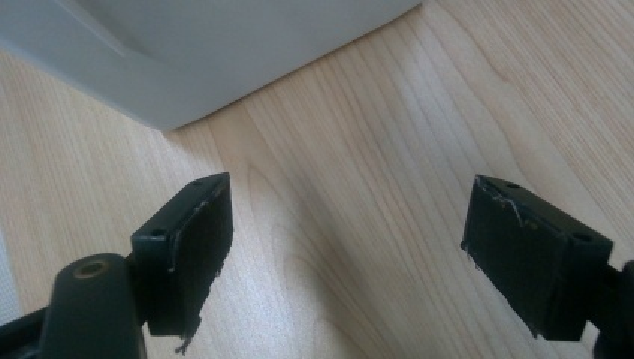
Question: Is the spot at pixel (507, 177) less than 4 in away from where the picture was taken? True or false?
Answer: False.

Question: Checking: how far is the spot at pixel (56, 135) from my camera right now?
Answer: 6.7 in.

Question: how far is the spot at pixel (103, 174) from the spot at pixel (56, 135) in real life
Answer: 1.4 in.

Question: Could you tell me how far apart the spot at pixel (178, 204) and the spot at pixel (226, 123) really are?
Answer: 3.6 in.

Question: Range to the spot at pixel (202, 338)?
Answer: 5.6 in.

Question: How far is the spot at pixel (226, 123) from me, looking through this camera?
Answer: 6.4 in.

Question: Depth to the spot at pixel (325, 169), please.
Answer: 6.1 in.

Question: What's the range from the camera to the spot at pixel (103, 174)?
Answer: 6.4 in.

